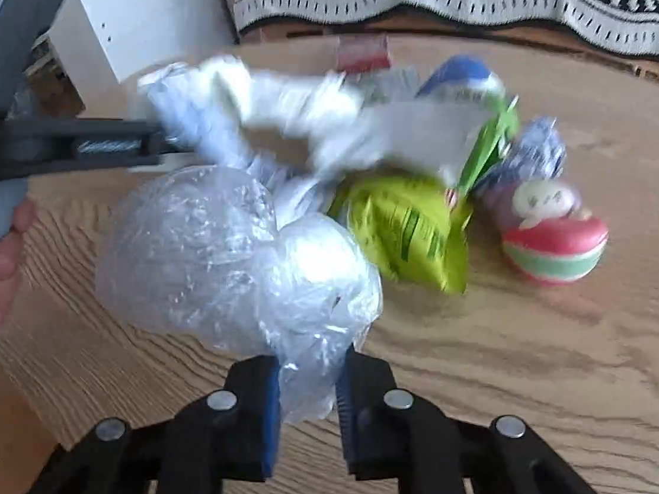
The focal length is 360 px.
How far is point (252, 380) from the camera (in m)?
0.086
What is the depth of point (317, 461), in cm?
13.7
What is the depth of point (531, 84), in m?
0.286
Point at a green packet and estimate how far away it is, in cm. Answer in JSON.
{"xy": [404, 225], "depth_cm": 15.0}
